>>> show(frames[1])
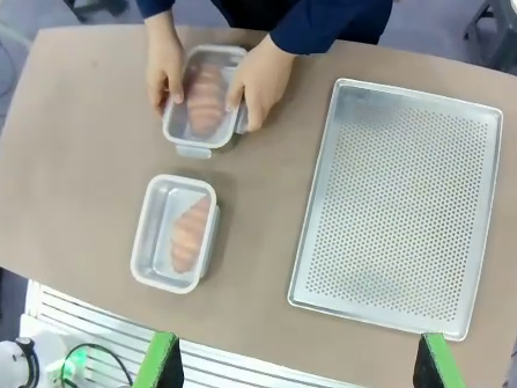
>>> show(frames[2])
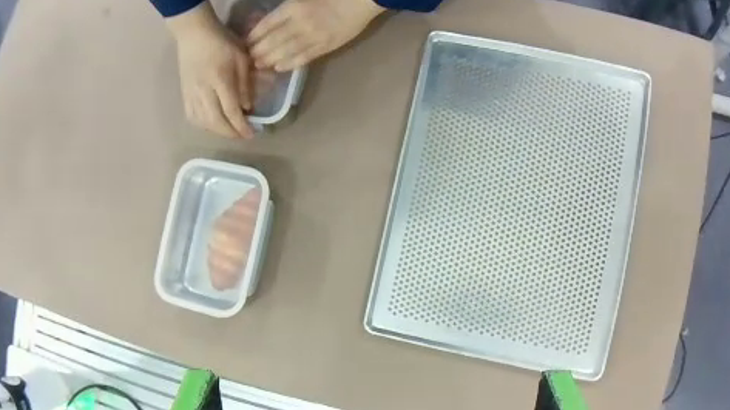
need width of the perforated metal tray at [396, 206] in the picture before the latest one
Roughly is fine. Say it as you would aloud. thirty-one centimetres
